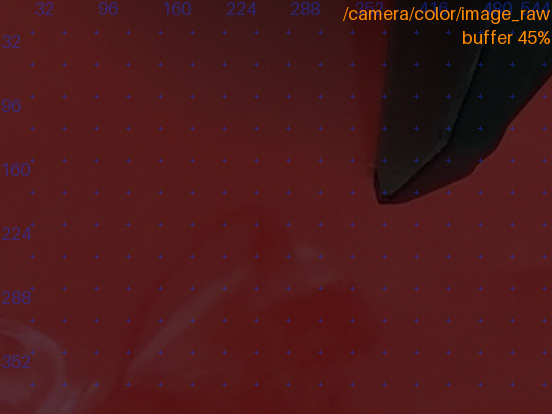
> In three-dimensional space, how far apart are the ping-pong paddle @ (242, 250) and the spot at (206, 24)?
Approximately 39 millimeters
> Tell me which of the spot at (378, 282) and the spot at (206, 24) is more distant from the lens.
The spot at (378, 282)
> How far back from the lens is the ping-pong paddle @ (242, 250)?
Approximately 131 millimeters
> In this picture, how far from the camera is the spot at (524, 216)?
Approximately 133 millimeters
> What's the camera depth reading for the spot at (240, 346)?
Approximately 142 millimeters
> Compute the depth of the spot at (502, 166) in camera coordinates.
Approximately 127 millimeters
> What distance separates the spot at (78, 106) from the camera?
Approximately 115 millimeters
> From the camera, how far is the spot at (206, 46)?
Approximately 113 millimeters
